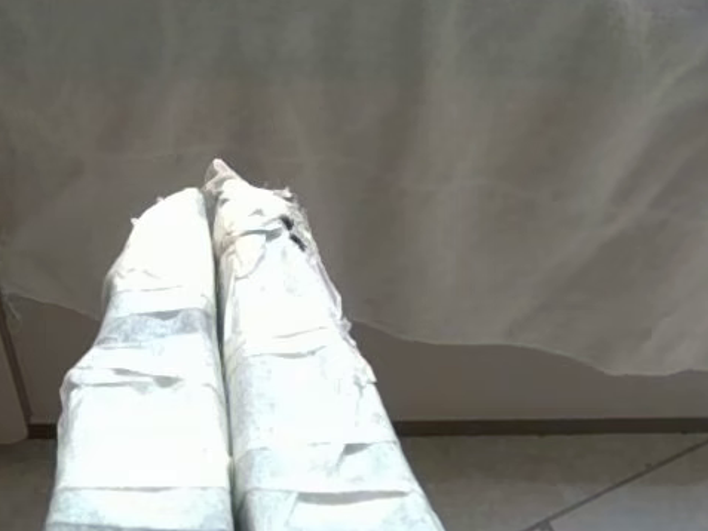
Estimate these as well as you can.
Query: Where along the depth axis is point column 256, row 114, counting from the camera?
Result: 39.5 centimeters
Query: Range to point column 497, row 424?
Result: 73.4 centimeters
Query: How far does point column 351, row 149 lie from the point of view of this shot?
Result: 41.9 centimeters
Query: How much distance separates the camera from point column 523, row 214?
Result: 47.2 centimeters
